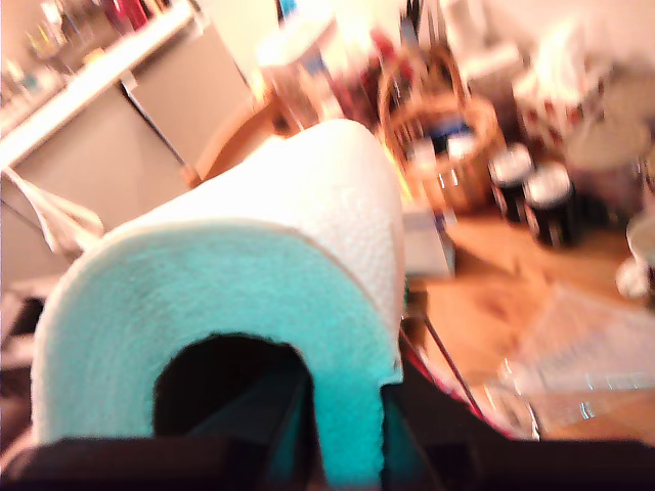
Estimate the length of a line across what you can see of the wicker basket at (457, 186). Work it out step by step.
Actual size: about 18.2 cm
Opposite edges: (394, 156), (489, 104)
Size in pixels = sqrt((489 - 394)^2 + (156 - 104)^2) = 108 px
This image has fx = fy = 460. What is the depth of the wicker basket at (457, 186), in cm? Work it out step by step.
Distance from the camera = focal length * actual size / size in pixels = 460 * 18.2 / 108 = 77.5 cm
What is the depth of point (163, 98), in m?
2.081
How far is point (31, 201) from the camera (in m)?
1.781
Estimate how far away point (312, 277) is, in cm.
9.5
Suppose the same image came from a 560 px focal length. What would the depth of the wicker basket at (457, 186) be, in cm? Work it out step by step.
Distance from the camera = focal length * actual size / size in pixels = 560 * 18.2 / 108 = 94.4 cm
